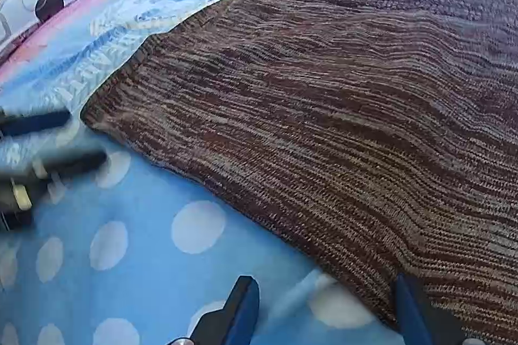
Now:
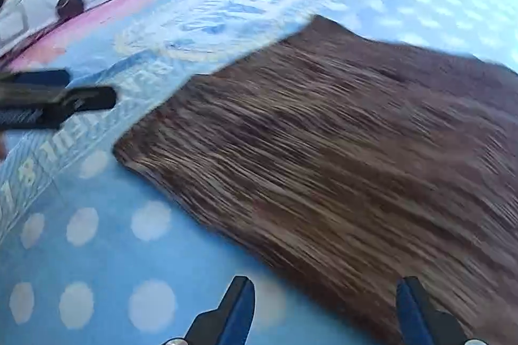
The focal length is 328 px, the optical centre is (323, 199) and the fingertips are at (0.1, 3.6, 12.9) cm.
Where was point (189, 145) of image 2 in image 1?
[146, 97]
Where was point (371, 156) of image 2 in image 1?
[311, 75]
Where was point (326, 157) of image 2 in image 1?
[267, 83]
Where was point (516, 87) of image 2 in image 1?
out of view
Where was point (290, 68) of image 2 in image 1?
[244, 13]
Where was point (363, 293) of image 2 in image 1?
[294, 208]
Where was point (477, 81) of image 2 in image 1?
out of view
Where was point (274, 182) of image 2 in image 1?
[218, 114]
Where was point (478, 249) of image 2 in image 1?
[425, 154]
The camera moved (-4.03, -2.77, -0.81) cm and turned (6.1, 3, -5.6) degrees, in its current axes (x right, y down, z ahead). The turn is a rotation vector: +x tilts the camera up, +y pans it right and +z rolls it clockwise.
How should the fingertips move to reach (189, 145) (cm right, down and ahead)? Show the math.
In image 1: (146, 97)
Lens distortion: too large to triangulate
Depth by eye ≈ 22.1 cm
Right of the camera ≈ -9.7 cm
Down from the camera ≈ -3.9 cm
From the fingertips = (right, down, depth) - fingertips = (-9.7, -3.9, 22.1) - (0.1, 3.6, 12.9) = (-9.8, -7.5, 9.2) cm
Between the fingers? no
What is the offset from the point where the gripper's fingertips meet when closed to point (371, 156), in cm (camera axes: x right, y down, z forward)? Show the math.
In image 1: (311, 75)
Lens distortion: small
Without the rotation = (311, 75) rotated by (-6.1, -3, 5.6) degrees = (305, 112)
Shift in x = 305 - 371 = -66 px
Pixels from centre = 305 - 323 = -18 px
Depth = (focal length * move right - pixels from centre * move ahead) / shift = (328 * (-4.03) - (-18) * (-0.81)) / (-66) = (-1321.84 - 14.58) / (-66) = -1336.42 / (-66) = 20.2 cm
Right of the camera = (x - centre x) * depth / focal length = (371 - 323) * 20.2 / 328 = 3.0 cm
Down from the camera = (y - centre y) * depth / focal length = (156 - 199) * 20.2 / 328 = -2.6 cm
From the fingertips = (right, down, depth) - fingertips = (3.0, -2.6, 20.2) - (0.1, 3.6, 12.9) = (2.9, -6.2, 7.3) cm
Between the fingers? no
